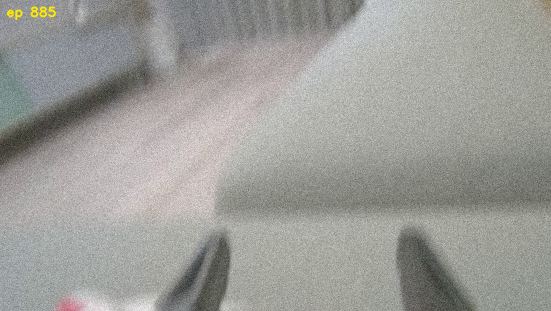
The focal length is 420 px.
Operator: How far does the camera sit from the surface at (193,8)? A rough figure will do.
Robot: 4.0 meters.
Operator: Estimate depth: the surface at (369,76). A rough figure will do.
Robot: 0.7 meters.
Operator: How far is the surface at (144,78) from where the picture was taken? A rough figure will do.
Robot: 3.3 meters.
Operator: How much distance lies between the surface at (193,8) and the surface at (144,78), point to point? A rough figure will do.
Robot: 1.0 meters.
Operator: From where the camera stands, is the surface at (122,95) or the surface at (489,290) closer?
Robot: The surface at (489,290).
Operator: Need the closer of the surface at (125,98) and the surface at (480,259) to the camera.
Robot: The surface at (480,259).
